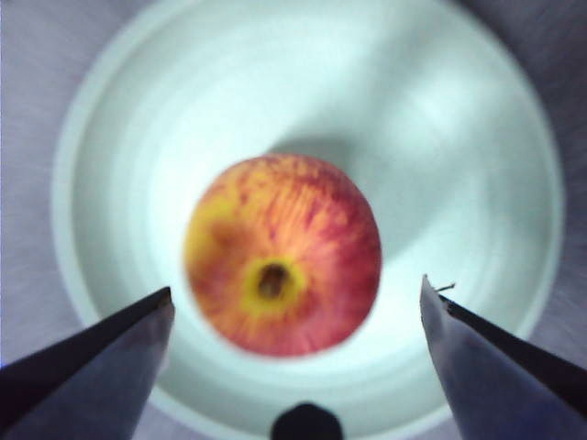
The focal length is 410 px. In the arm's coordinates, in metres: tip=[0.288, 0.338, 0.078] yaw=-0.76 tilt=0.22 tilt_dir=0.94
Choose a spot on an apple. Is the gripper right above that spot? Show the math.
Apple: at (282, 249)
Where the gripper would land: (300, 298)
Gap right in the picture ~ -0.005 m
Gap up in the picture ~ 0.019 m
Picture right, in the arm's axes = (cos(yaw), sin(yaw)) = (cos(-0.76), sin(-0.76)) = (0.725, -0.689)
Picture up, in the arm's axes = (-sin(yaw), cos(yaw)) = (0.689, 0.725)
Move = gap right * picture right + gap up * picture up = -0.005 * (0.725, -0.689) + 0.019 * (0.689, 0.725) = (0.009, 0.017) m
Goal = tip + move = (0.288, 0.338) + (0.009, 0.017) = (0.297, 0.355) m
Length of the move = sqrt(0.009**2 + 0.017**2) = 0.019 m
Lined up (within 0.02 m)? 0.019 < 0.02, so yes
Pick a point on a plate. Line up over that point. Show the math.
Plate: at (398, 91)
Where the gripper would land: (300, 298)
Gap right in the picture ~ 0.038 m
Gap up in the picture ~ 0.072 m
Picture right, in the arm's axes = (cos(yaw), sin(yaw)) = (cos(-0.76), sin(-0.76)) = (0.725, -0.689)
Picture up, in the arm's axes = (-sin(yaw), cos(yaw)) = (0.689, 0.725)
Move = gap right * picture right + gap up * picture up = 0.038 * (0.725, -0.689) + 0.072 * (0.689, 0.725) = (0.077, 0.026) m
Goal = tip + move = (0.288, 0.338) + (0.077, 0.026) = (0.365, 0.364) m
Length of the move = sqrt(0.077**2 + 0.026**2) = 0.081 m
Lined up already (within 0.02 m)? 0.081 >= 0.02, so no
